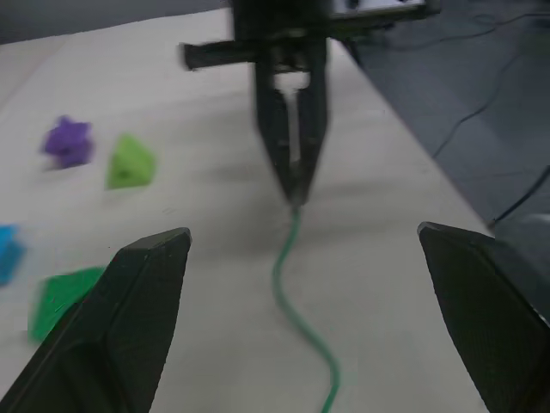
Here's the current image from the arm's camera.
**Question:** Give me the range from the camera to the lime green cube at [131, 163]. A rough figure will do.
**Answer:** ~24 cm.

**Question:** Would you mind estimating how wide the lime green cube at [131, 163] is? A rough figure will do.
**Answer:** ~3 cm.

